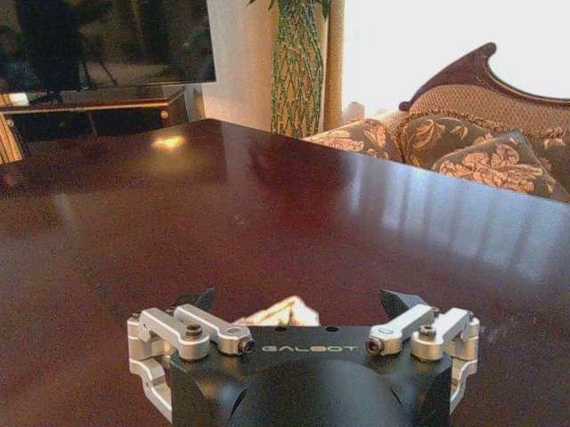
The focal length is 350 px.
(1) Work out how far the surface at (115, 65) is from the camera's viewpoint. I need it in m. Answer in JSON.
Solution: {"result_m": 2.053}
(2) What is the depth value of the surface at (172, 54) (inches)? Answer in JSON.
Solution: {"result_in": 82.9}
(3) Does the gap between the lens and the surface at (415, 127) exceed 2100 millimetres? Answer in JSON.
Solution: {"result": false}
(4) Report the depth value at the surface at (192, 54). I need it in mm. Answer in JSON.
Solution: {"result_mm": 2134}
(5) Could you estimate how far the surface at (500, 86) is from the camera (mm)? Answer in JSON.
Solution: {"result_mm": 1388}
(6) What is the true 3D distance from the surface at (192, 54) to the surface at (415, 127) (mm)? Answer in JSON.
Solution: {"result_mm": 1454}
